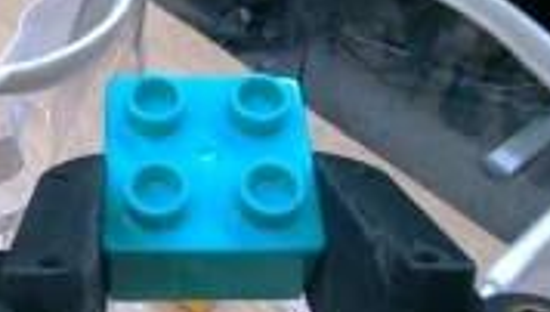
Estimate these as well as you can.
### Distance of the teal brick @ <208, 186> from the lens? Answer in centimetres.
About 9.8 centimetres.

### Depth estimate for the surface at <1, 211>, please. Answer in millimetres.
356 millimetres from the camera.

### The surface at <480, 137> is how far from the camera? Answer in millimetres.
263 millimetres, roughly.

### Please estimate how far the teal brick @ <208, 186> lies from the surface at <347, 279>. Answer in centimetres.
Best guess: 2.4 centimetres.

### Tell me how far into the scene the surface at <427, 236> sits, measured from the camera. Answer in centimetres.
Around 8.1 centimetres.

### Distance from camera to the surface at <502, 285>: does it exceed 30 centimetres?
No

